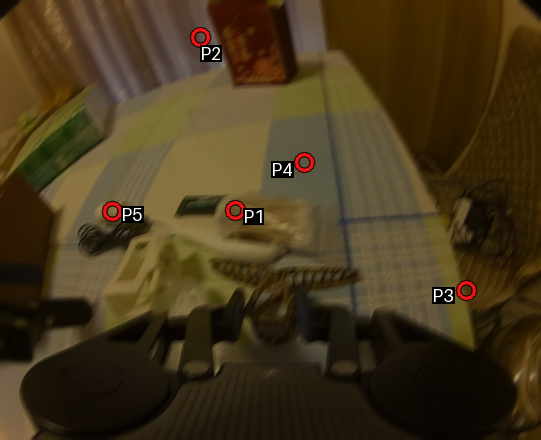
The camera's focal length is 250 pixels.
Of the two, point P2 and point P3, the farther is point P2.
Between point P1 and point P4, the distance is 10.6 centimeters.
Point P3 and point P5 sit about 64.9 centimeters from each other.
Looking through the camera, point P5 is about 24.3 centimeters away.
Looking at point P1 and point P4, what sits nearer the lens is point P1.
